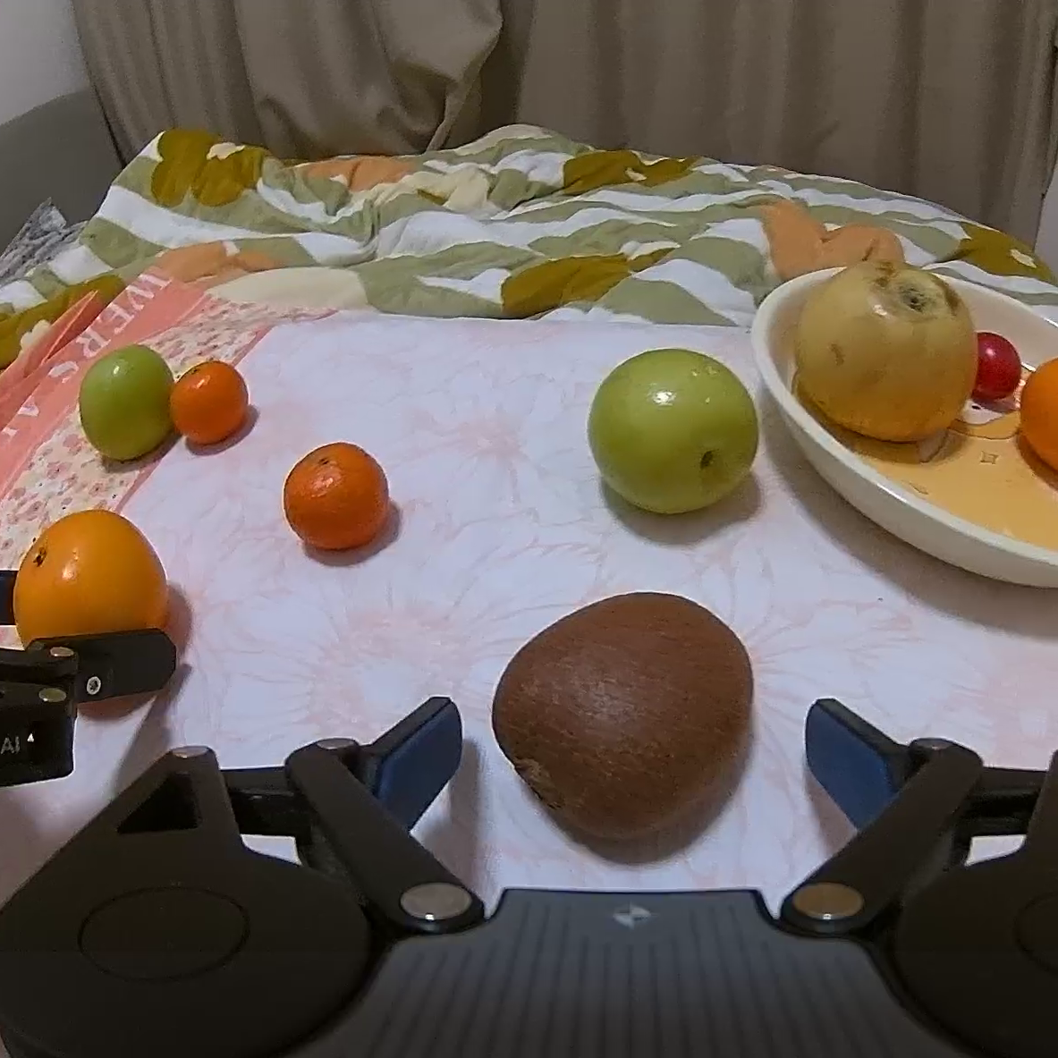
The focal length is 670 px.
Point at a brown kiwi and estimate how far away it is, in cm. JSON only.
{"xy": [622, 712], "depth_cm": 11.6}
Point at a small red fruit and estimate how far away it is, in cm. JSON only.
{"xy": [1000, 365], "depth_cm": 25.6}
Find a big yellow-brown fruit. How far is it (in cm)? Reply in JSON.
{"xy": [885, 344], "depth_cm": 21.0}
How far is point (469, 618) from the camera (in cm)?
19.4
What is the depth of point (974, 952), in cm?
4.5
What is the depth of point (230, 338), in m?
0.31
